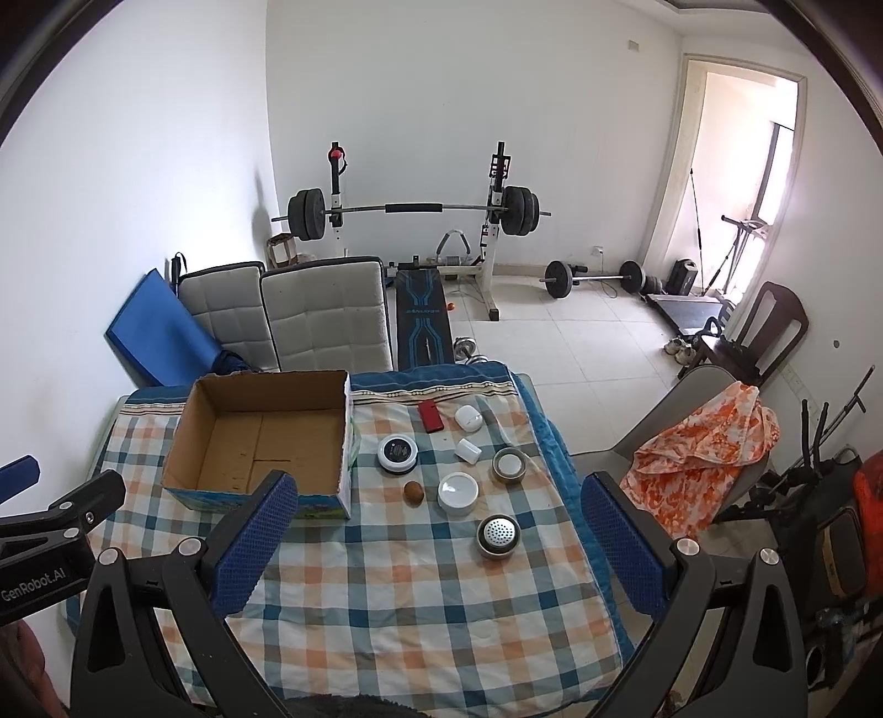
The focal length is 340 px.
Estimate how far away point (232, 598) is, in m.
0.063
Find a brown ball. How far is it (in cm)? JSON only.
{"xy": [413, 492], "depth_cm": 54.5}
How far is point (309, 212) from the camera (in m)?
1.634
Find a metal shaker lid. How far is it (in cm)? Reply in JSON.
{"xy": [498, 534], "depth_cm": 46.4}
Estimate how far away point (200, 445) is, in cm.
55.1
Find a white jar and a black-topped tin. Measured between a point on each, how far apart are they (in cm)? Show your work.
White jar: at (458, 493), depth ≈ 53.4 cm
Black-topped tin: at (398, 453), depth ≈ 59.5 cm
Offset in the image plane ≈ 11.8 cm
Depth offset = 59.5 - 53.4 = 6.1 cm
Distance = sqrt(offset in the image plane^2 + depth offset^2) = sqrt(11.8^2 + 6.1^2) = 13.3 cm
